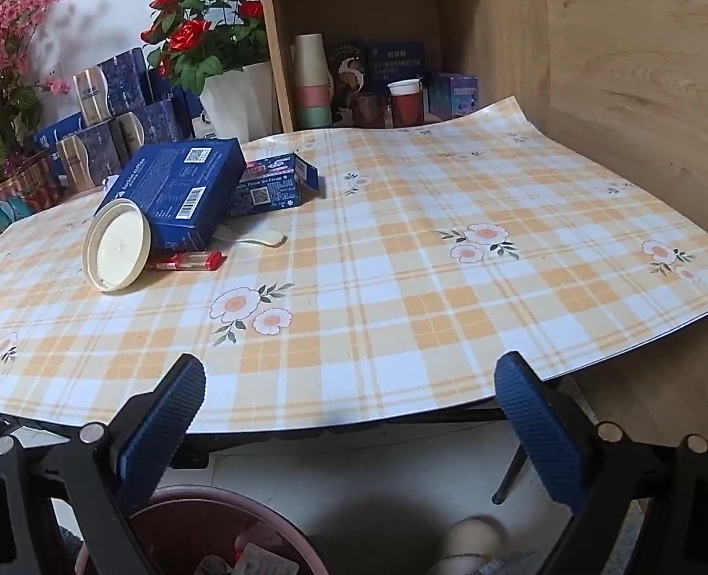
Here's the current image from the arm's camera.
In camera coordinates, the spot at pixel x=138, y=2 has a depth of 0.654 m.
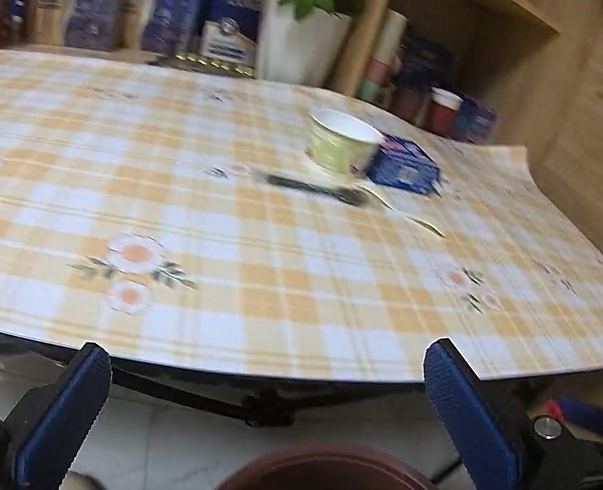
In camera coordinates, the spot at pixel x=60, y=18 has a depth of 0.654 m.
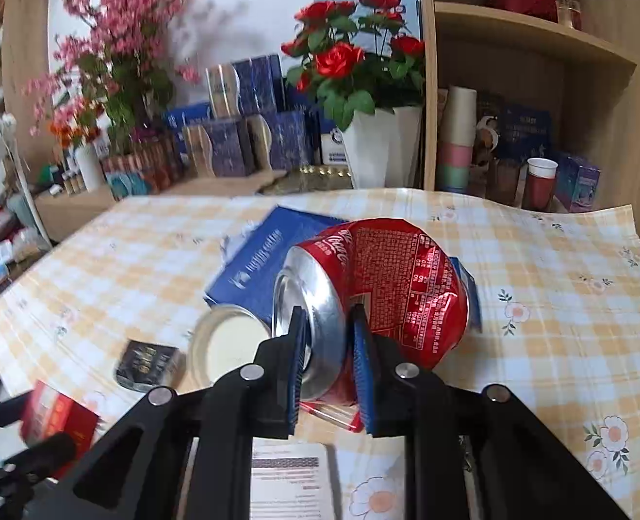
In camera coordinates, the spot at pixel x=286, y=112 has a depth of 0.701 m.
